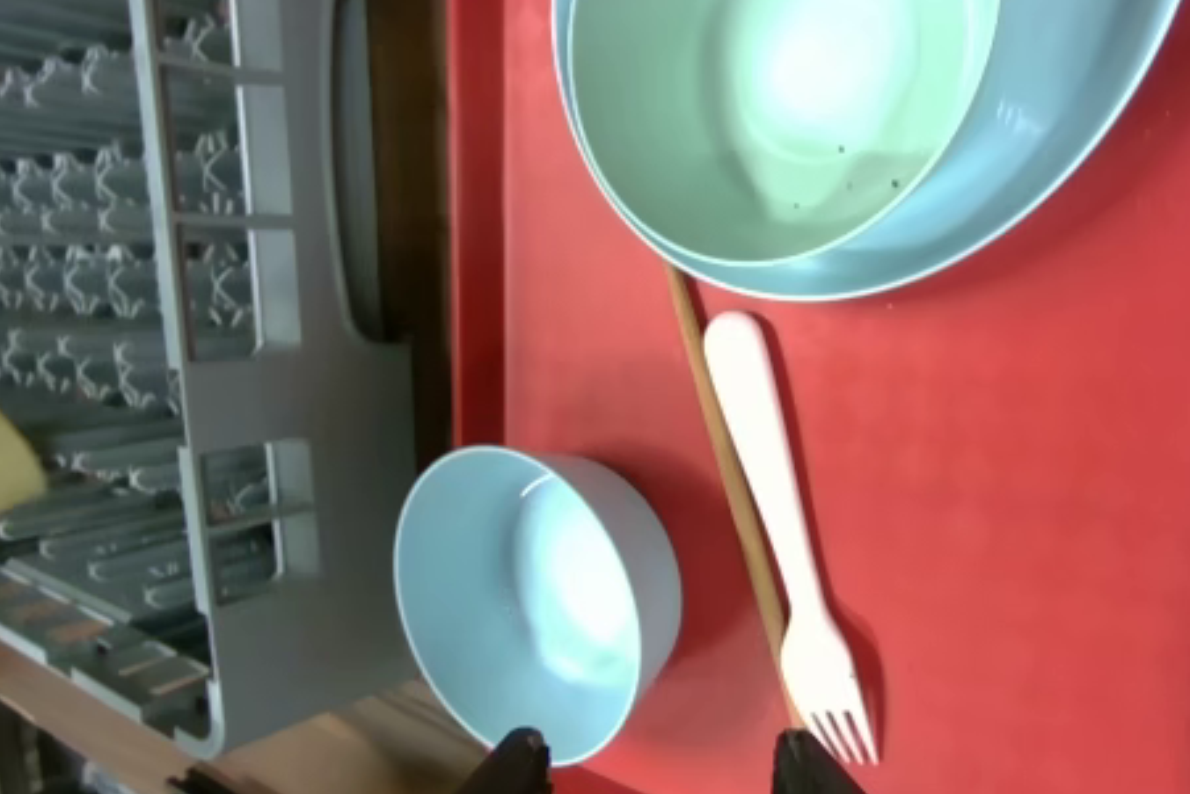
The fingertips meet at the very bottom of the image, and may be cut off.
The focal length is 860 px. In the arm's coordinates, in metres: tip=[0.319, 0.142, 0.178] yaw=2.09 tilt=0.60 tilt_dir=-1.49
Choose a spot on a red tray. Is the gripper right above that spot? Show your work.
Red tray: pixel (1117, 420)
Going straight down, the gripper lands at: (997, 474)
Offset right in the image ≈ 0.030 m
Offset up in the image ≈ 0.018 m
Image right, in the arm's axes = (cos(yaw), sin(yaw)) = (cos(2.09), sin(2.09)) = (-0.496, 0.868)
Image up, in the arm's axes = (-sin(yaw), cos(yaw)) = (-0.868, -0.496)
Move = offset right × image right + offset up × image up = 0.030 × (-0.496, 0.868) + 0.018 × (-0.868, -0.496) = (-0.031, 0.017) m
Goal = tip + move = (0.319, 0.142) + (-0.031, 0.017) = (0.288, 0.159) m
Distance to move = √((-0.031)² + 0.017²) = 0.035 m
Lined up (within 0.02 m)? 0.035 ≥ 0.02, so no
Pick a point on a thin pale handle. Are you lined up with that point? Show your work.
Thin pale handle: pixel (734, 346)
Going straight down, the gripper lands at: (997, 474)
Offset right in the image ≈ -0.084 m
Offset up in the image ≈ 0.034 m
Image right, in the arm's axes = (cos(yaw), sin(yaw)) = (cos(2.09), sin(2.09)) = (-0.496, 0.868)
Image up, in the arm's axes = (-sin(yaw), cos(yaw)) = (-0.868, -0.496)
Move = offset right × image right + offset up × image up = -0.084 × (-0.496, 0.868) + 0.034 × (-0.868, -0.496) = (0.012, -0.090) m
Goal = tip + move = (0.319, 0.142) + (0.012, -0.090) = (0.331, 0.052) m
Distance to move = √(0.012² + (-0.090)²) = 0.091 m
Lined up (within 0.02 m)? 0.091 ≥ 0.02, so no
